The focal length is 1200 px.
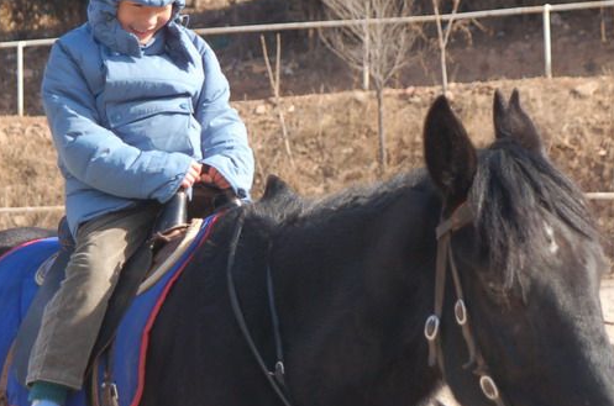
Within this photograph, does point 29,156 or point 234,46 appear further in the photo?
point 234,46

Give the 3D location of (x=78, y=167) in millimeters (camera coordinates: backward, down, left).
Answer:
(-3854, -114, 726)

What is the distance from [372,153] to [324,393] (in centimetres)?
1473

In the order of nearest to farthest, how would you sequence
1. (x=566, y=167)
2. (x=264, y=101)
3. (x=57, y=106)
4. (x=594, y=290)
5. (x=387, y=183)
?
(x=594, y=290)
(x=387, y=183)
(x=57, y=106)
(x=566, y=167)
(x=264, y=101)

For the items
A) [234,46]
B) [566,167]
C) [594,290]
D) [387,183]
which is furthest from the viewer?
[234,46]

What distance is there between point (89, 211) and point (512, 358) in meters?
1.69

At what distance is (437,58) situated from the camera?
23.2m

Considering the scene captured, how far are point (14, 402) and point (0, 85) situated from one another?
72.8 ft

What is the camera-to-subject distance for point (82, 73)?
3995 millimetres

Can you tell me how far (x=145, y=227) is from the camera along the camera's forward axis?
4.03 metres

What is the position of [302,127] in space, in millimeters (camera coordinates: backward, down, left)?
(-18715, -1169, 76)

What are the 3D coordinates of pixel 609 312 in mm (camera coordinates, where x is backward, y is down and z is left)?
(-12358, 1137, -3129)

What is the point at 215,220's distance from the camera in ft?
12.6

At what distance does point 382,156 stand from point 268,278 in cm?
1423

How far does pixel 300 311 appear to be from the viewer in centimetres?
339

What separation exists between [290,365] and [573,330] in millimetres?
923

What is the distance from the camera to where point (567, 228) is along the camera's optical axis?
283 cm

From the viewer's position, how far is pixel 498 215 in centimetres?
278

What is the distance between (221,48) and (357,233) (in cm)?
2276

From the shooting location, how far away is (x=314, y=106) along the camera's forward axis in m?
19.3

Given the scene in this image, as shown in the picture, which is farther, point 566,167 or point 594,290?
point 566,167

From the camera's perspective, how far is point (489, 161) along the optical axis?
290cm
